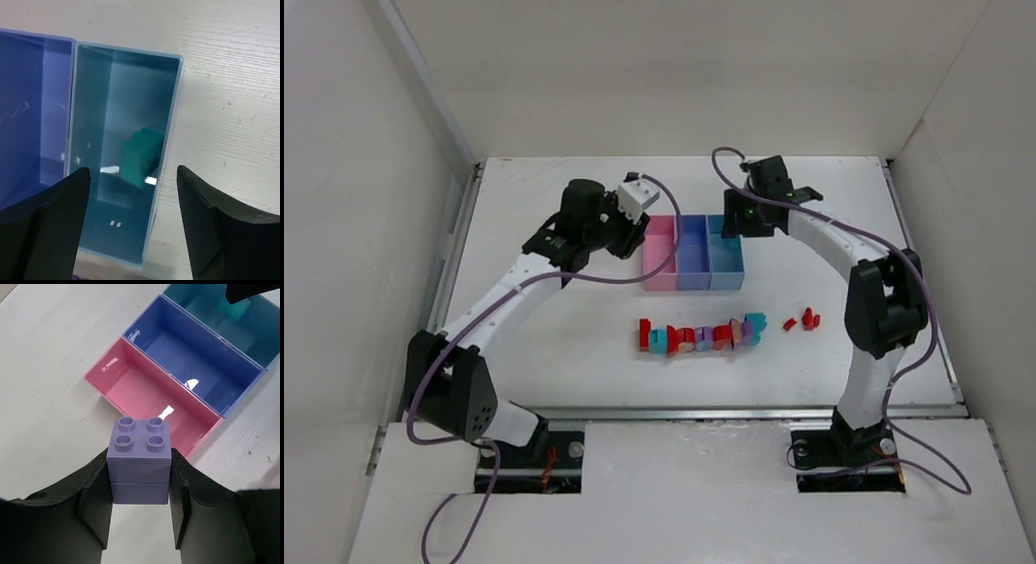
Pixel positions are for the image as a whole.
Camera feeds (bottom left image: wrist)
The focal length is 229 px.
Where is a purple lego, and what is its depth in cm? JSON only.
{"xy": [140, 450], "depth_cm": 11.3}
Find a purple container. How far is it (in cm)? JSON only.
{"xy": [195, 360], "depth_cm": 34.5}
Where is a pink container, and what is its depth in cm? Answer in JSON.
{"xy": [154, 403], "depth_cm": 34.3}
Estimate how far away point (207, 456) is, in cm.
32.7
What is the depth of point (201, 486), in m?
0.083
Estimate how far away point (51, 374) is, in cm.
37.5
